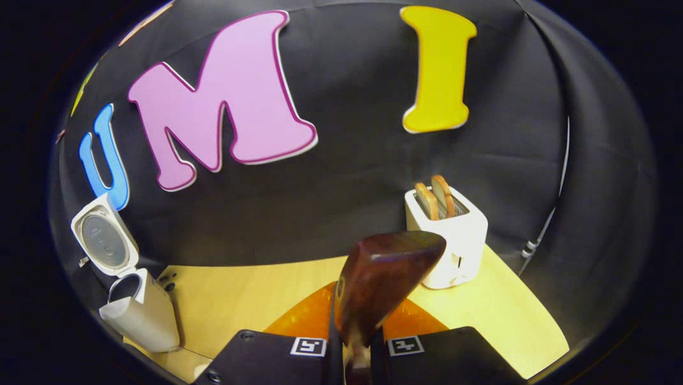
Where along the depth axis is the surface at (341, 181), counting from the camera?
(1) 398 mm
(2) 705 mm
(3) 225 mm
(1)
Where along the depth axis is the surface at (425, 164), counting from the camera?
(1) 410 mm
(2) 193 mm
(1)
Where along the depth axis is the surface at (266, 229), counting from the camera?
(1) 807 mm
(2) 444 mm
(2)
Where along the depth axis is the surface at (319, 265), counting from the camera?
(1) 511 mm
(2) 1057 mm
(1)
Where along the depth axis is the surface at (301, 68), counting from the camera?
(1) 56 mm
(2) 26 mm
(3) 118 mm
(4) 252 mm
(4)
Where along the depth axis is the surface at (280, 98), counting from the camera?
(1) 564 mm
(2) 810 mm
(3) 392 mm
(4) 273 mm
(4)
